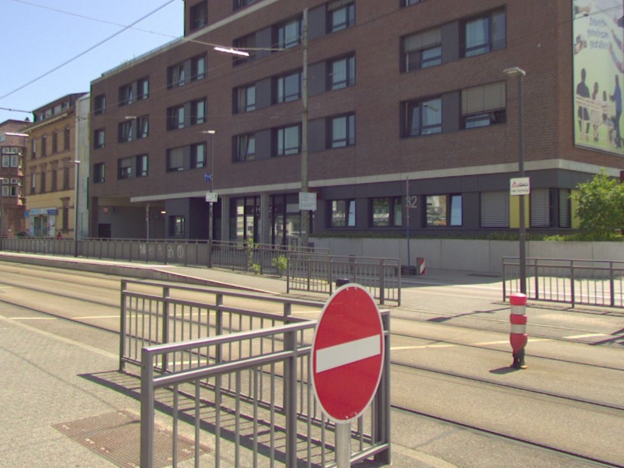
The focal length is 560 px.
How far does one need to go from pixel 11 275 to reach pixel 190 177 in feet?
57.2

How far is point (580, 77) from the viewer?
2196 centimetres

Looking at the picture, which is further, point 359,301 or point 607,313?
point 359,301

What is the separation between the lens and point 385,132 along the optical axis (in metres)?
26.0

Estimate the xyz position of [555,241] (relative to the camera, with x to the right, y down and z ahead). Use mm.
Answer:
(8379, 225, 20012)

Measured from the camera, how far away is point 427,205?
81.8 feet

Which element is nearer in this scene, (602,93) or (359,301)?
(359,301)

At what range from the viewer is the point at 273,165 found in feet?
102

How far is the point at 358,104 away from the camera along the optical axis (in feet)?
88.9

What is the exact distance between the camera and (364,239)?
83.6 ft

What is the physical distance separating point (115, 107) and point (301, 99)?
25483 millimetres

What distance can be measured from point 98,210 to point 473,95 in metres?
36.2

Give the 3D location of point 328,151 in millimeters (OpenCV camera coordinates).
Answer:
(796, -4030, 28334)

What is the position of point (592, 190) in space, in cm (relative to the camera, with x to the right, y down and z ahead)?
(987, -153, 2047)

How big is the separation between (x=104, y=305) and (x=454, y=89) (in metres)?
17.2

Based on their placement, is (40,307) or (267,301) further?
(267,301)

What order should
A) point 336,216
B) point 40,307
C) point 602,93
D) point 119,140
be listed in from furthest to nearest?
1. point 119,140
2. point 336,216
3. point 602,93
4. point 40,307

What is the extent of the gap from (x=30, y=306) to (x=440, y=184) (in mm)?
17234

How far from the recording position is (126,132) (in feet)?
145

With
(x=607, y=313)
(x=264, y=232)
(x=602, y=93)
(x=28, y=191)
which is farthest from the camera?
(x=28, y=191)

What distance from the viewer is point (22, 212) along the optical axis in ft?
214

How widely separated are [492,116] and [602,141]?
4488 mm

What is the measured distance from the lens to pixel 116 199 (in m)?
47.6
